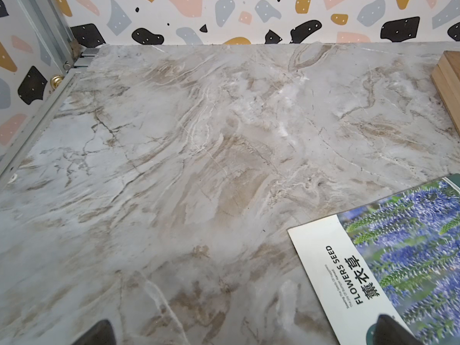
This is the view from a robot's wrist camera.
the lavender packet at (440, 263) left-right offset from the jaws: 13.9 cm to the right
TCP approach offset of the lavender packet at (440, 263): 7.9 cm
